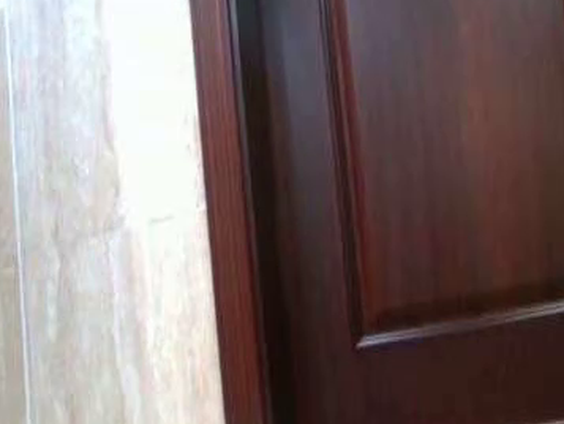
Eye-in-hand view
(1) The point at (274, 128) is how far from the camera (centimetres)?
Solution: 94.5 centimetres
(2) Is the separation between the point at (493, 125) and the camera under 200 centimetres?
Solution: yep
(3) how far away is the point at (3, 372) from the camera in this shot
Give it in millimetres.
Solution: 929 millimetres
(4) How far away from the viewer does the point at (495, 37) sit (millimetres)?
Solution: 823 millimetres
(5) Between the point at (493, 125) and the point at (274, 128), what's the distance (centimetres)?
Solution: 37.9 centimetres
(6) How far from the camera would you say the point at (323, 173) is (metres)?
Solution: 0.905 metres
